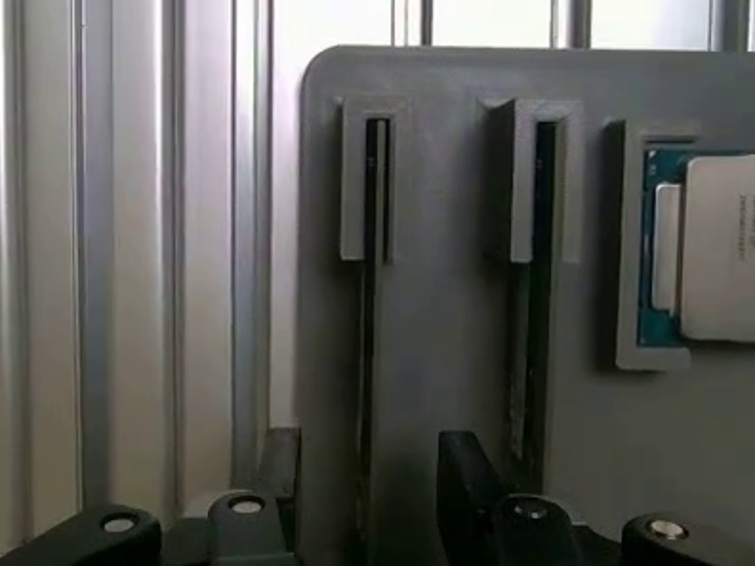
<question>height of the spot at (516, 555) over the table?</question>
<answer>It's 9.8 centimeters up.</answer>
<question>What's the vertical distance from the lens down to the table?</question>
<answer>The camera is at 19.0 centimeters.</answer>
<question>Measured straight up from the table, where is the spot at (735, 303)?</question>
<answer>Its height is 2.2 centimeters.</answer>
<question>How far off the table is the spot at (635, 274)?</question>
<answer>Its height is 1.9 centimeters.</answer>
